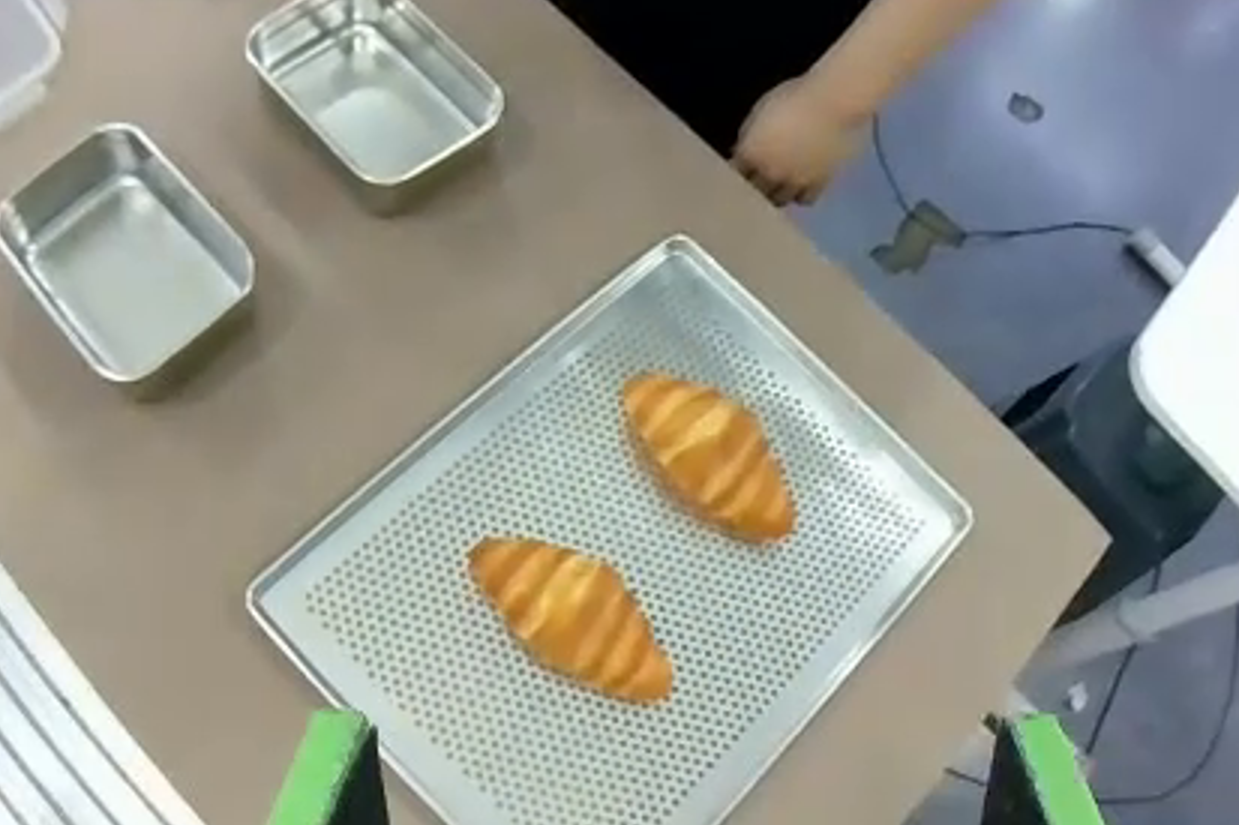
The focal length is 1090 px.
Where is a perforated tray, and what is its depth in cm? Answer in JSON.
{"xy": [586, 796], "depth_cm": 64.1}
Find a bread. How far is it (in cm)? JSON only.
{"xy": [565, 607], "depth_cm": 63.6}
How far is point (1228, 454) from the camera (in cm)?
86.4
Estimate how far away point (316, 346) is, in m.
0.708
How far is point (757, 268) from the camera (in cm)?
81.4
